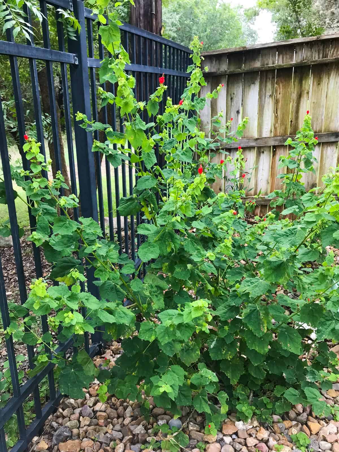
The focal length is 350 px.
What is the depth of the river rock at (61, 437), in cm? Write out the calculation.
Edges: (52, 441), (71, 432)
Physical span ≈ 11.0 cm
Span in pixels = √((71 − 52)² + (441 − 432)²) = 21 px
Depth = focal length × physical span ÷ span in pixels = 350 × 11.0 ÷ 21 = 183.3 cm
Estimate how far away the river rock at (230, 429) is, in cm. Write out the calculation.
Edges: (222, 429), (237, 429)
Physical span ≈ 8.1 cm
Span in pixels = 237 − 222 = 15 px
Depth = focal length × physical span ÷ span in pixels = 350 × 8.1 ÷ 15 = 189.0 cm
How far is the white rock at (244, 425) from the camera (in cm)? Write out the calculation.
Edges: (234, 425), (252, 426)
Physical span ≈ 9.6 cm
Span in pixels = √((252 − 234)² + (426 − 425)²) = 18 px
Depth = focal length × physical span ÷ span in pixels = 350 × 9.6 ÷ 18 = 186.7 cm
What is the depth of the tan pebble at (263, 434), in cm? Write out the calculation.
Edges: (264, 428), (260, 440)
Physical span ≈ 6.5 cm
Span in pixels = √((264 − 260)² + (440 − 428)²) = 13 px
Depth = focal length × physical span ÷ span in pixels = 350 × 6.5 ÷ 13 = 175.0 cm
